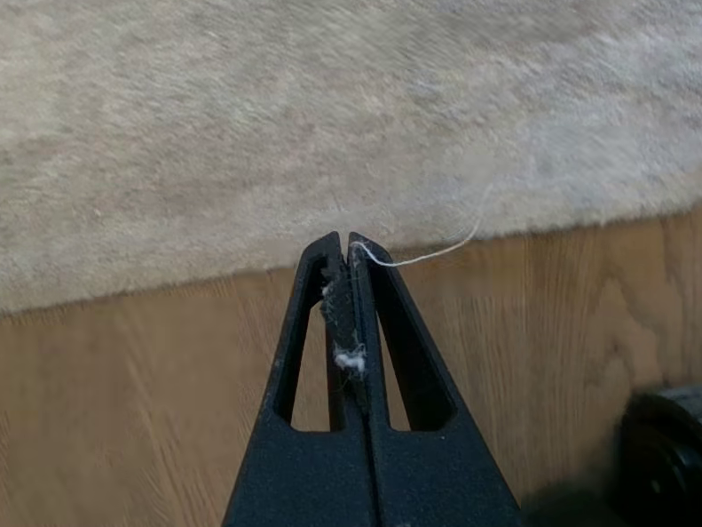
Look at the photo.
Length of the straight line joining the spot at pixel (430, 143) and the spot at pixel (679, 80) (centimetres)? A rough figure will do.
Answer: 18 centimetres
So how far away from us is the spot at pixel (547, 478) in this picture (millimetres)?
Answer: 557 millimetres
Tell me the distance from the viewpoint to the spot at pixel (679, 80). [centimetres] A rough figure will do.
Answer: 42 centimetres
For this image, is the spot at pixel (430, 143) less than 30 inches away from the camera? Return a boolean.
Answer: true
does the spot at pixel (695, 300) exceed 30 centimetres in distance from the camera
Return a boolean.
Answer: true
